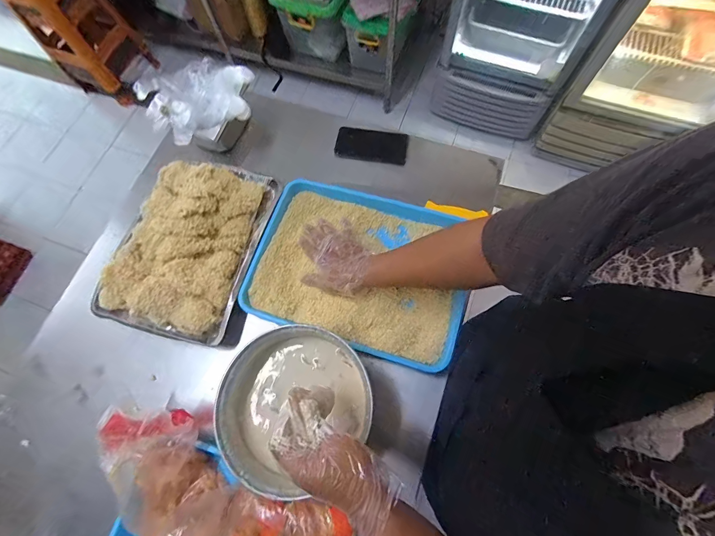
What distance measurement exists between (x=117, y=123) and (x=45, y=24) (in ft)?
1.478

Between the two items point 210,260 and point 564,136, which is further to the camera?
point 564,136

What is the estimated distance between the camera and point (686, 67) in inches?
45.83

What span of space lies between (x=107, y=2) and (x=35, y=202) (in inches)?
42.90

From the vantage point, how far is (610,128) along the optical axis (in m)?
1.419

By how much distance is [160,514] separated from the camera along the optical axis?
509 millimetres

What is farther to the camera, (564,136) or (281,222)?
(564,136)

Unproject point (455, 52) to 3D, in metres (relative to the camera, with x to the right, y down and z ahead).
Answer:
(0.438, -0.968, 1.470)

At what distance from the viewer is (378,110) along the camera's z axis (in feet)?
6.062

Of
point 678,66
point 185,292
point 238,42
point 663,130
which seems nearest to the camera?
point 185,292

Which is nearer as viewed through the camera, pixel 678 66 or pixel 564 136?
pixel 678 66

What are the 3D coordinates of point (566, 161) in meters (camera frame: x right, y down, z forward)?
(1.022, -0.521, 1.602)

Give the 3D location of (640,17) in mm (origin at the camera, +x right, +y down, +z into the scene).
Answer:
(964, -855, 1116)

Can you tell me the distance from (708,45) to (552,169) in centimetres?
63.6

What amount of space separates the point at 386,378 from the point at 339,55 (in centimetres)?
163.2

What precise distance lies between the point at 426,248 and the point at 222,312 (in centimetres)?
39.6

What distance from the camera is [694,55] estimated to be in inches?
44.41

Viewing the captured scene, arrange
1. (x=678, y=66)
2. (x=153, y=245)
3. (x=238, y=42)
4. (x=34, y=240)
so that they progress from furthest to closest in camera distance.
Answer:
(x=238, y=42), (x=34, y=240), (x=678, y=66), (x=153, y=245)

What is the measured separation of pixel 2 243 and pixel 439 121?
214.0 cm

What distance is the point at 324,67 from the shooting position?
1.729m

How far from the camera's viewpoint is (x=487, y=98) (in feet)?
5.013

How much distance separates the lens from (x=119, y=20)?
1.679 metres

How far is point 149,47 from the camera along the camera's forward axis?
6.170 feet
